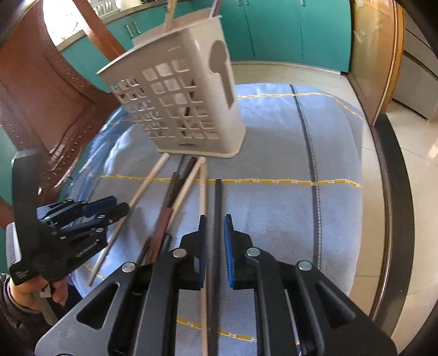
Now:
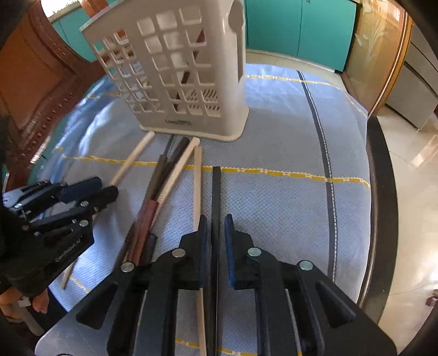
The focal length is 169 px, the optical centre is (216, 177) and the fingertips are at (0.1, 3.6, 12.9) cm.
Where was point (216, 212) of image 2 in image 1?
[218, 217]
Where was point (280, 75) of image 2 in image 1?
[274, 92]
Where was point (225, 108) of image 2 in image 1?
[221, 132]
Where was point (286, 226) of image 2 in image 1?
[278, 227]
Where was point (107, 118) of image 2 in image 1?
[127, 142]
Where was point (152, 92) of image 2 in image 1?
[162, 123]
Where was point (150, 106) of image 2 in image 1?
[163, 133]
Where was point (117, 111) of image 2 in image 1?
[135, 136]
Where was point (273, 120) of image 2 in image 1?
[268, 135]
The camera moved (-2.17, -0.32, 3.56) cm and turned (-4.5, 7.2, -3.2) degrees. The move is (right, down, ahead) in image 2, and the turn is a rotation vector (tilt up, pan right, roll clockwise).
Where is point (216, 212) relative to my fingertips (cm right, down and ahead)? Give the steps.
In image 1: (218, 217)
Lens distortion: small
Corrected for the turn = (218, 217) rotated by (4.5, -7.2, 3.2) degrees = (195, 203)
Disparity in x = 195 - 216 = -21 px
Pixels from centre = 195 - 216 = -21 px
Depth = (focal length * move right - pixels from centre * move ahead) / disparity = (169 * (-2.17) - (-21) * 3.56) / (-21) = (-366.73 - (-74.76)) / (-21) = -291.97 / (-21) = 13.9 cm
Right of the camera = (x - centre x) * depth / focal length = (216 - 216) * 13.9 / 169 = 0.0 cm
Down from the camera = (y - centre y) * depth / focal length = (212 - 177) * 13.9 / 169 = 2.9 cm
Offset = (right, down, depth) - fingertips = (0.0, 2.9, 13.9) - (0.1, 3.6, 12.9) = (-0.1, -0.7, 1.0) cm
If I closed now, would that point be between the fingertips? maybe
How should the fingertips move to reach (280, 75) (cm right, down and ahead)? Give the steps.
In image 1: (274, 92)
Lens distortion: too large to triangulate
Depth by eye: about 20.6 cm
Right of the camera: about 9.6 cm
Down from the camera: about -15.3 cm
Offset = (right, down, depth) - fingertips = (9.6, -15.3, 20.6) - (0.1, 3.6, 12.9) = (9.5, -18.9, 7.7) cm
If I closed now, would that point be between the fingertips? no
